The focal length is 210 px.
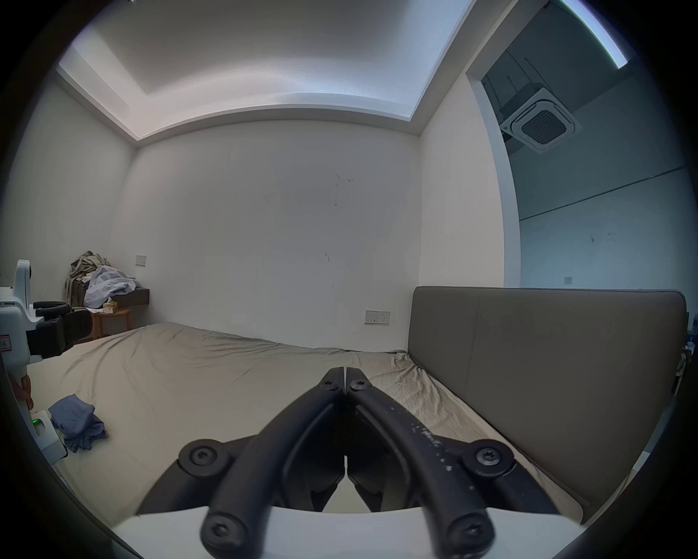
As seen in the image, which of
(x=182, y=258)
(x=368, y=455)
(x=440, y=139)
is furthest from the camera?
(x=182, y=258)

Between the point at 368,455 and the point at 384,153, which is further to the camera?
the point at 384,153

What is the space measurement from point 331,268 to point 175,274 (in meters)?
1.329

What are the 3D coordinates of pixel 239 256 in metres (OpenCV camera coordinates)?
(-0.809, -0.174, 1.384)

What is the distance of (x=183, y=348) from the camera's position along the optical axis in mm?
909

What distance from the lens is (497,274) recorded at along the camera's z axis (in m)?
0.700

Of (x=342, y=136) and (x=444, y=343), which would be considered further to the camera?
(x=342, y=136)

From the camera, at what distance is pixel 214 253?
1365 mm

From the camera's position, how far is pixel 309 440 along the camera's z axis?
0.058 metres

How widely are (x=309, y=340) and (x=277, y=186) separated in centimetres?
117.9

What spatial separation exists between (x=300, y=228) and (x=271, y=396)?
1.106 meters

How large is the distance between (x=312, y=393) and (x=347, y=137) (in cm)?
186.6

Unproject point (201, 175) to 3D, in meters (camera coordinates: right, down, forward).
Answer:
(-1.296, -0.924, 1.360)

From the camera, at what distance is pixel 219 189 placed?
1.375 metres

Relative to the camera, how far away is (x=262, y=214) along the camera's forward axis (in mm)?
1405

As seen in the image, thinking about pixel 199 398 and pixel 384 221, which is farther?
pixel 384 221

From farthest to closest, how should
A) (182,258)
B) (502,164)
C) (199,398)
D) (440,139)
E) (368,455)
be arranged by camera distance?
(182,258) → (440,139) → (502,164) → (199,398) → (368,455)

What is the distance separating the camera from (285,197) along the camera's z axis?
4.665 feet

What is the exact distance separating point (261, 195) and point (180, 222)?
2.586ft

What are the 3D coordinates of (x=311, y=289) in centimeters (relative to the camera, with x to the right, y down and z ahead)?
(-26.2, 6.2, 142.4)

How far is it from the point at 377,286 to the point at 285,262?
67.2cm

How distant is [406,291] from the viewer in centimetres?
147.3

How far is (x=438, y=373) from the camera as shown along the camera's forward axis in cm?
93.3
